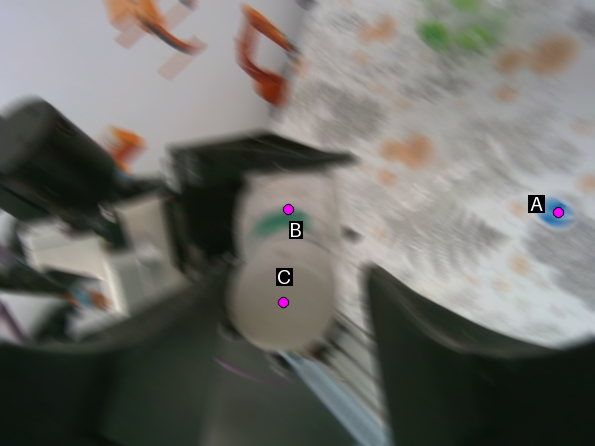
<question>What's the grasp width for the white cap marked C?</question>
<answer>I'd estimate 0.038 m.</answer>
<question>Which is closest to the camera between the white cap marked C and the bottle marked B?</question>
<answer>The white cap, it seems.</answer>
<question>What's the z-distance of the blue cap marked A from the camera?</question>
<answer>Looks like 0.336 m.</answer>
